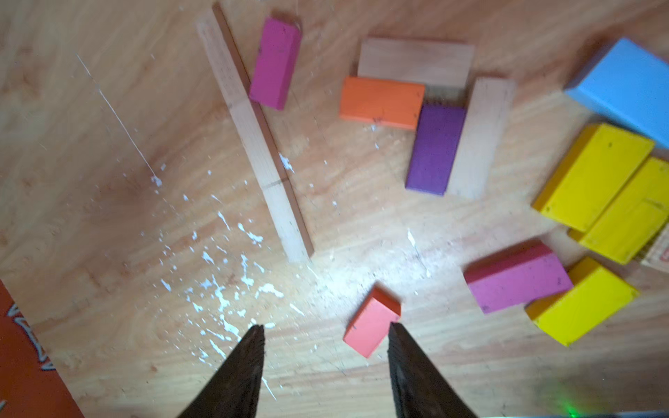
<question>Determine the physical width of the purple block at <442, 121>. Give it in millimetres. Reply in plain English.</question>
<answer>roughly 30 millimetres</answer>
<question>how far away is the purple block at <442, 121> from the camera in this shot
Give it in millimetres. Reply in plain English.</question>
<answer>About 168 millimetres.</answer>
